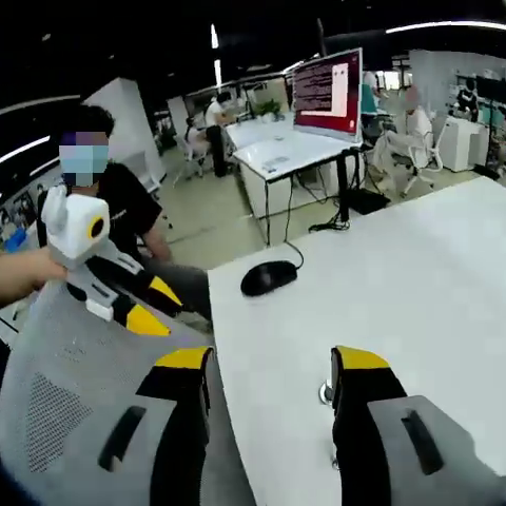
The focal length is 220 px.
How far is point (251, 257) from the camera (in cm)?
51.7
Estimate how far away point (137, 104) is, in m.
3.42
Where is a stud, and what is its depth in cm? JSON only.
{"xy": [325, 393], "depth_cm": 25.0}
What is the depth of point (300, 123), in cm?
67.2
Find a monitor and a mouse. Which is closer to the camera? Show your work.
Monitor: at (330, 93), depth ≈ 47.8 cm
Mouse: at (268, 277), depth ≈ 41.9 cm
Depths: 41.9 < 47.8
Closer: mouse
